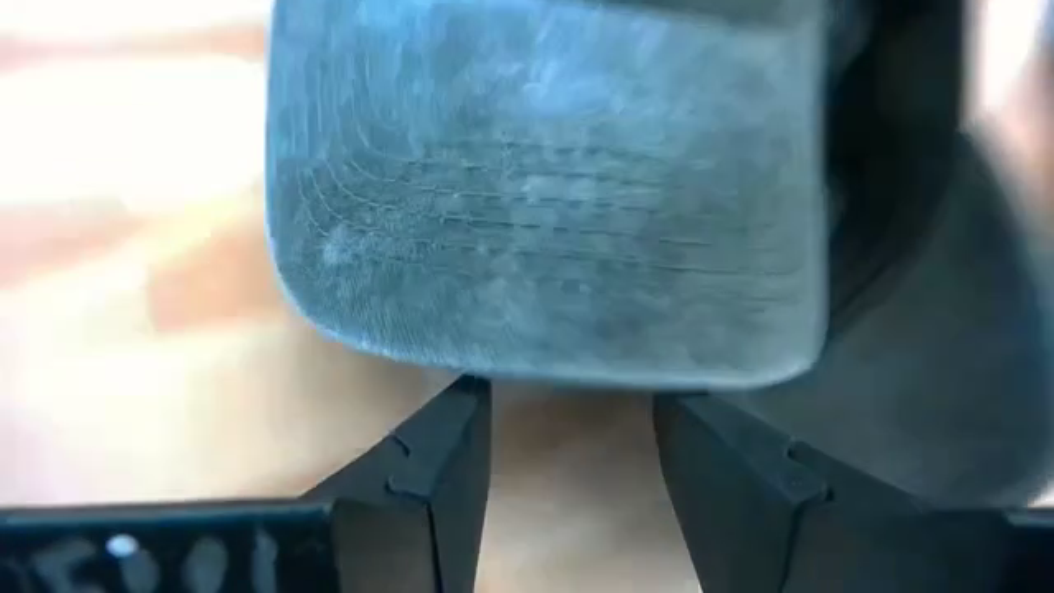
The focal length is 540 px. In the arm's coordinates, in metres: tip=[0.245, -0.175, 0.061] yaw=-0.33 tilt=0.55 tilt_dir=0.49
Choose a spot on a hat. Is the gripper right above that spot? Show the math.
Hat: pixel (547, 198)
Going straight down, the gripper lands at: (580, 395)
Gap right in the picture ≈ -0.006 m
Gap up in the picture ≈ 0.041 m
Picture right, in the arm's axes = (cos(yaw), sin(yaw)) = (cos(-0.33), sin(-0.33)) = (0.946, -0.324)
Picture up, in the arm's axes = (-sin(yaw), cos(yaw)) = (0.324, 0.946)
Move = gap right * picture right + gap up * picture up = -0.006 * (0.946, -0.324) + 0.041 * (0.324, 0.946) = (0.008, 0.041) m
New position = tip + move = (0.245, -0.175) + (0.008, 0.041) = (0.253, -0.134) m
Length of the move = sqrt(0.008^2 + 0.041^2) = 0.042 m
Lined up (within 0.02 m)? 0.042 >= 0.02, so no
